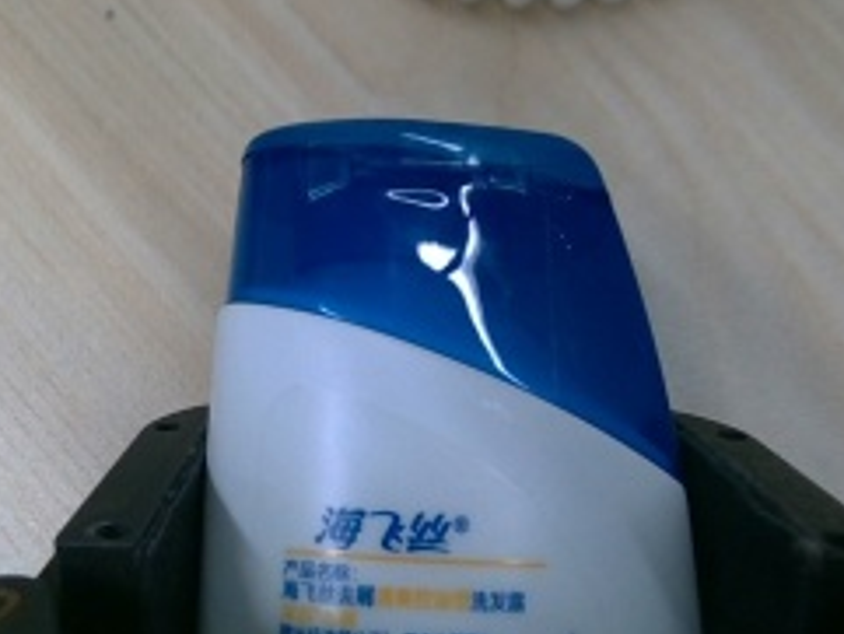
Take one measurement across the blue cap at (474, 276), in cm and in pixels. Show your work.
Real span ≈ 2.4 cm
Edge pixels: (444, 354), (530, 135)
Span in pixels = √((530 − 444)² + (354 − 135)²) = 235 px
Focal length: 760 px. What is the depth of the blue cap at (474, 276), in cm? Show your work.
Depth = focal length × real span ÷ span in pixels = 760 × 2.4 ÷ 235 = 7.8 cm
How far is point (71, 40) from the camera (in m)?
0.120
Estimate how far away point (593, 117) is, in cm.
11.8
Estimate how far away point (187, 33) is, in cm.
12.0
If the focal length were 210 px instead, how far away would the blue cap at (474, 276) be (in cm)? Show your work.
Depth = focal length × real span ÷ span in pixels = 210 × 2.4 ÷ 235 = 2.1 cm
